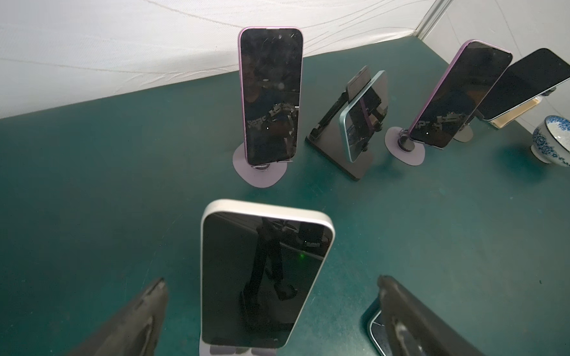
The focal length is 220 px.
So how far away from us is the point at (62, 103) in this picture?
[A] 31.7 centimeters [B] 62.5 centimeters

[A] 31.7 centimeters

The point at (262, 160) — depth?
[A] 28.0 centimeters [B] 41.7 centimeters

[A] 28.0 centimeters

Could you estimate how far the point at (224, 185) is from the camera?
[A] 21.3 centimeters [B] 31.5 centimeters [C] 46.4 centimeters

[B] 31.5 centimeters

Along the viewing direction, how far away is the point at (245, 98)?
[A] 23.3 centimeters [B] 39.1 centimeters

[A] 23.3 centimeters

